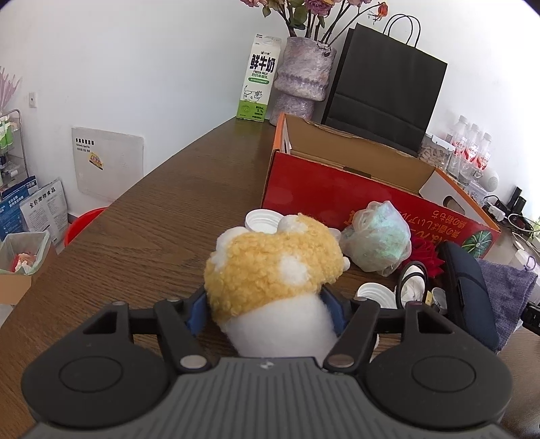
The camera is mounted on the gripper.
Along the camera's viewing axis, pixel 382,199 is 22.9cm out.
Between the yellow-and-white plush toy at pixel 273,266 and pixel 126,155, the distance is 93.3cm.
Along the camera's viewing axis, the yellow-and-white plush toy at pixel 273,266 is 12.0cm out.
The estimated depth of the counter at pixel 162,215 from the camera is 22.6cm.
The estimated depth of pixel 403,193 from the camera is 22.2cm.
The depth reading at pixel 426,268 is 21.0cm.
